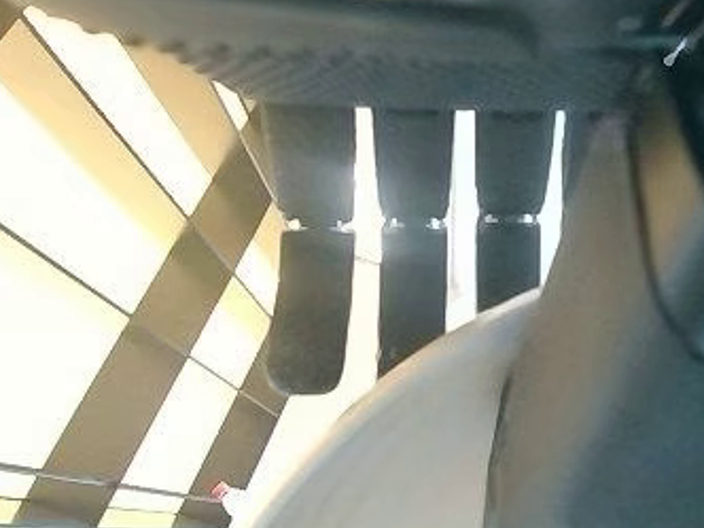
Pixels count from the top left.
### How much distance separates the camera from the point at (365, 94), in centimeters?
approximately 8.6 centimeters

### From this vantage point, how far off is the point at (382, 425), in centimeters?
approximately 9.6 centimeters

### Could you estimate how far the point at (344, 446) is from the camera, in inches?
approximately 3.8 inches

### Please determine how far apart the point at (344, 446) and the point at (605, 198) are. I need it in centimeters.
approximately 5.6 centimeters

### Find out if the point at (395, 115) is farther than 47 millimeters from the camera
yes

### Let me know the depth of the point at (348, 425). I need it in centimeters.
approximately 9.4 centimeters

